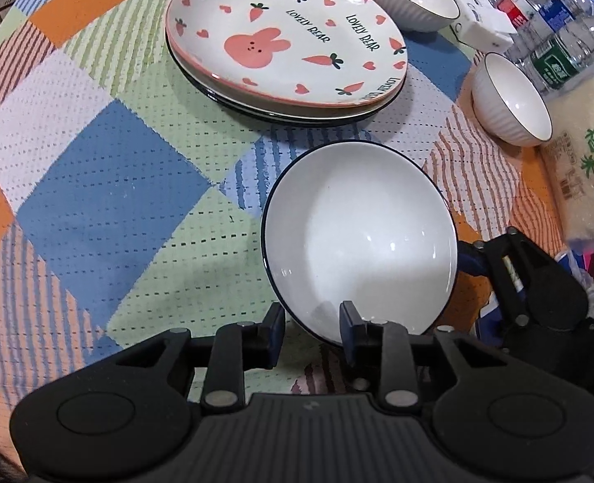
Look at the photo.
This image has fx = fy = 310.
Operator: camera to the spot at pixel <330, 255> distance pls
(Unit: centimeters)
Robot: 17.9
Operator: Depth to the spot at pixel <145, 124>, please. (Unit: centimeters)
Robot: 20.1
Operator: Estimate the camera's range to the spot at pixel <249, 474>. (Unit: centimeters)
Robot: 4.1
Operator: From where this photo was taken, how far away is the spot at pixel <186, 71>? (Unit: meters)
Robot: 0.168
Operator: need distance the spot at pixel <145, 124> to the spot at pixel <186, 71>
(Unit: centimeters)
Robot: 5.9
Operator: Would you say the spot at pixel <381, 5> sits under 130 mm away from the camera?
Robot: No.
